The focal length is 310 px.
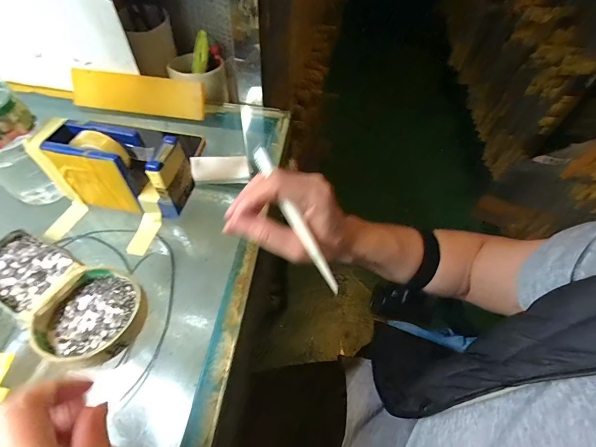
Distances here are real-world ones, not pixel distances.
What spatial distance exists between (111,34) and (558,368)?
549 millimetres

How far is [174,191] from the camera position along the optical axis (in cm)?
30.9

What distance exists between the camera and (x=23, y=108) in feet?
0.942

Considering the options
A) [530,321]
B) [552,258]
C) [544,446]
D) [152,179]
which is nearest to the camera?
[544,446]

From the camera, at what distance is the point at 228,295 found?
0.298m

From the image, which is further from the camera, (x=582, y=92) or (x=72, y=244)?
(x=582, y=92)

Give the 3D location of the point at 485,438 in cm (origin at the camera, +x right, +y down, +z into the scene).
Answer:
(11.9, 13.6, 19.7)

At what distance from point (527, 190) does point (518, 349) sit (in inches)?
34.56

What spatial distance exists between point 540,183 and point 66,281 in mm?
1061

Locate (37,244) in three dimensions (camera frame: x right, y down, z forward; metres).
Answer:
(-0.259, 0.021, 0.308)

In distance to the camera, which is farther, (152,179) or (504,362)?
(152,179)

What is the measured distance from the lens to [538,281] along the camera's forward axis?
23.4 centimetres

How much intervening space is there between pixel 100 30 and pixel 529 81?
3.981ft

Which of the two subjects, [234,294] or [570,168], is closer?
[234,294]

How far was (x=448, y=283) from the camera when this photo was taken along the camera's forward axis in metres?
0.354

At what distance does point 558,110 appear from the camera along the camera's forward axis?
3.064 feet

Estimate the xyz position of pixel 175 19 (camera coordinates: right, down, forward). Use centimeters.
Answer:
(-19.2, -31.9, 48.7)

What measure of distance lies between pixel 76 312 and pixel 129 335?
0.060 m

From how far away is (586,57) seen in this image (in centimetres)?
85.3

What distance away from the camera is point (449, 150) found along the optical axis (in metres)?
1.278

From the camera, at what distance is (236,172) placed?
373mm

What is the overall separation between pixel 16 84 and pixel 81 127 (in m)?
0.308

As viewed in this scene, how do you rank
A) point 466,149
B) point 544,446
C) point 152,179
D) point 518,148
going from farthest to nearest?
point 466,149, point 518,148, point 152,179, point 544,446
